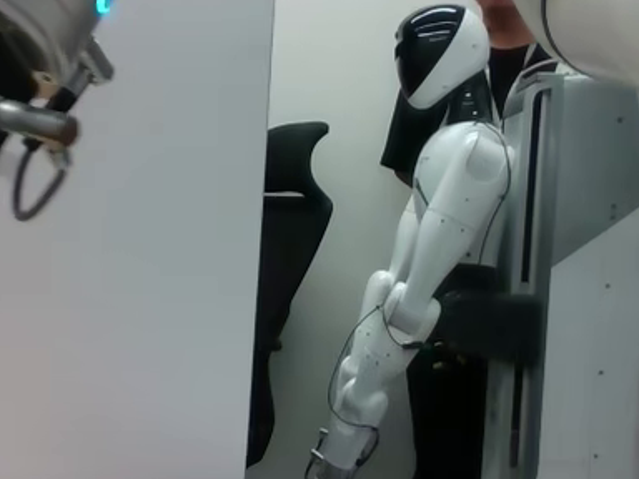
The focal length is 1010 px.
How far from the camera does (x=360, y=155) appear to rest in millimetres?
2555

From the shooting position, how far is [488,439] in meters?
2.162

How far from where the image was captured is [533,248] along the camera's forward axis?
6.608ft

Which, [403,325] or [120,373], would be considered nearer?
[120,373]

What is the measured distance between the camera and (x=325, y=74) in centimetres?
255.6

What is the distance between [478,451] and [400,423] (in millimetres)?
198

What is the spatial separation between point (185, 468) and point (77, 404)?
97mm

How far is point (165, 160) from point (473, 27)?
138.3 centimetres

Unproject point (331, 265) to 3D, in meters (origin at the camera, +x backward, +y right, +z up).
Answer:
(-2.576, 0.032, -0.066)

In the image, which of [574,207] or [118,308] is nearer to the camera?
[118,308]

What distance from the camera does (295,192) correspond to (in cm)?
238.7

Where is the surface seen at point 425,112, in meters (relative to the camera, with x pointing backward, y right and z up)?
(-2.158, 0.223, 0.270)

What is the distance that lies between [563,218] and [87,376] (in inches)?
53.29

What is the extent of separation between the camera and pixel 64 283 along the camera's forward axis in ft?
2.541

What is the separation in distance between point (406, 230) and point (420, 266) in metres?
0.247

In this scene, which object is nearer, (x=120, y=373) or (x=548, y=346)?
(x=120, y=373)

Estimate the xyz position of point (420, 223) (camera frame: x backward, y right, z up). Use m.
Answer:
(-1.998, 0.197, 0.031)

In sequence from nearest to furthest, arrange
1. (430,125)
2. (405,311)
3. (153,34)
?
(153,34) < (405,311) < (430,125)

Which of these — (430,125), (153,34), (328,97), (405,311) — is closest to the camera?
(153,34)

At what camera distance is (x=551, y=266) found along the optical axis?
1.969 m

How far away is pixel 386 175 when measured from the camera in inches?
100.86

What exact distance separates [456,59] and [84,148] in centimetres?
137.7

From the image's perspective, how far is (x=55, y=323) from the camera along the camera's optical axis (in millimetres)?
775
